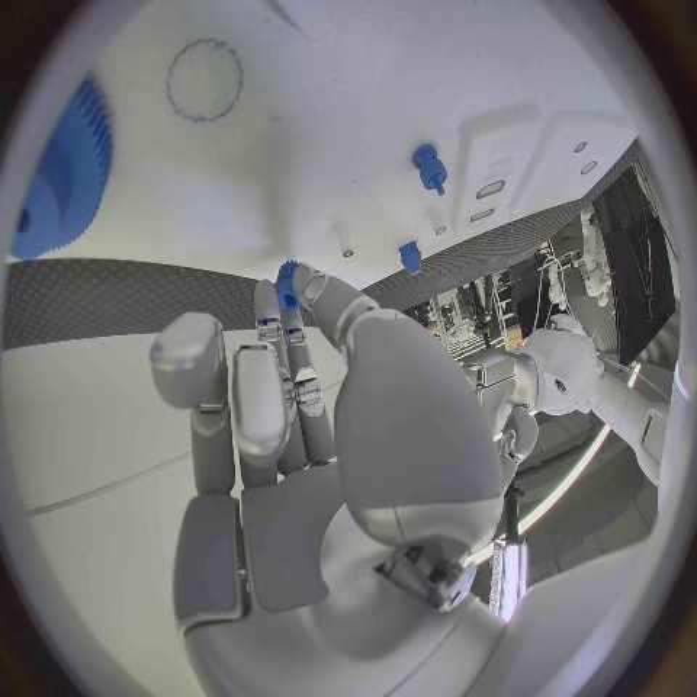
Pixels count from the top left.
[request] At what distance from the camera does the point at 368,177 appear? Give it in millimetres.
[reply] 91
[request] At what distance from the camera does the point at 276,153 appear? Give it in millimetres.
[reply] 62
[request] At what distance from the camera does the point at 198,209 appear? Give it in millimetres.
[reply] 68
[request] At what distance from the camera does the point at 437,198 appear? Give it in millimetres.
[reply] 117
